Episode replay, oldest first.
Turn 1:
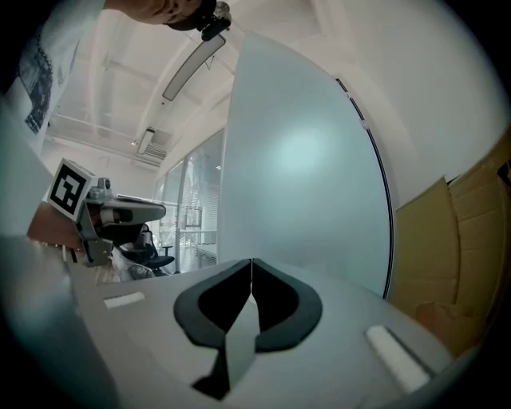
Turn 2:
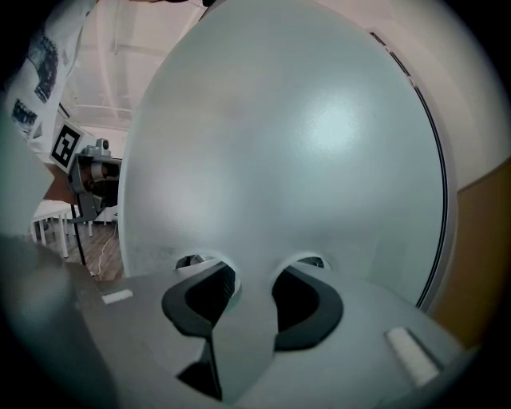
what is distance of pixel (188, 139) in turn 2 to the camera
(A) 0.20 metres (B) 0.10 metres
B

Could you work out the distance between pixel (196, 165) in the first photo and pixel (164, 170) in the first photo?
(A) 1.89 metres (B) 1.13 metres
A

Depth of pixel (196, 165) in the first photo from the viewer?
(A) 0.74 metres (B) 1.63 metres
B

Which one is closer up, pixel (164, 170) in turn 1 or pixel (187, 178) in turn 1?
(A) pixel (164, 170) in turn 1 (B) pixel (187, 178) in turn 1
B

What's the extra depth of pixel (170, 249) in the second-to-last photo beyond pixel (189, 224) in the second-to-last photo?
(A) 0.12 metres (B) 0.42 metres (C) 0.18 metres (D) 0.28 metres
D

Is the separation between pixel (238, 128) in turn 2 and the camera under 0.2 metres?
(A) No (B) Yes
B

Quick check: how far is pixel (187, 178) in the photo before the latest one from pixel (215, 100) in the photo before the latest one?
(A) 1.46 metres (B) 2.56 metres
A

